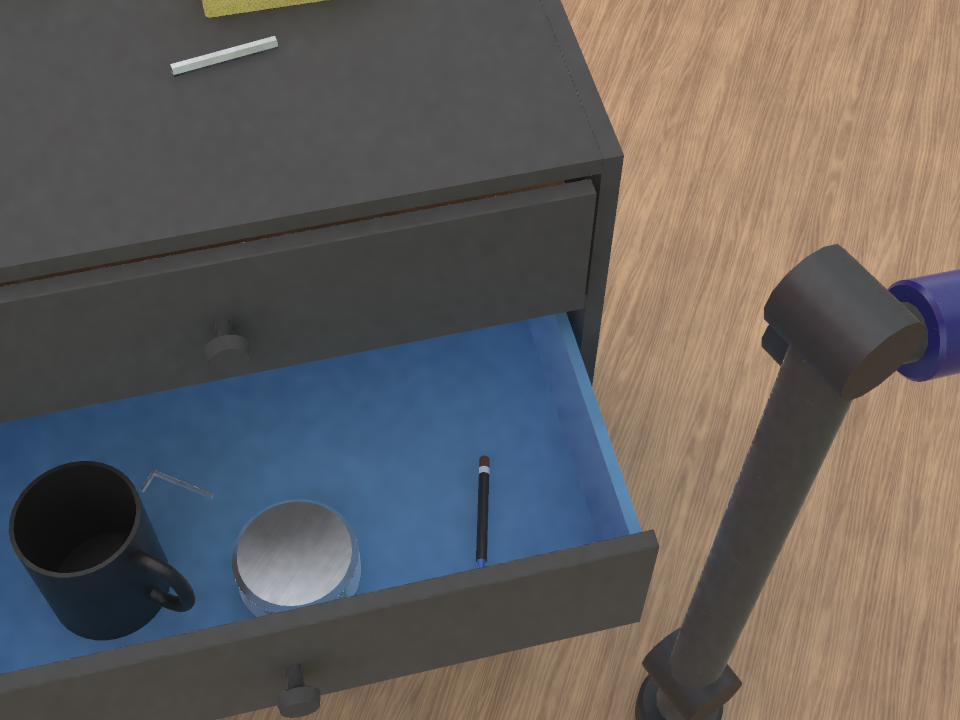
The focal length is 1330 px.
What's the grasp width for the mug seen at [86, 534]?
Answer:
For the mug seen at [86, 534], the width is 78mm.
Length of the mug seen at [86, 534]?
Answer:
Judging from the image, the mug seen at [86, 534] is about 124mm long.
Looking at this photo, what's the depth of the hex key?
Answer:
From the viewpoint of this photo, the hex key is 956mm away.
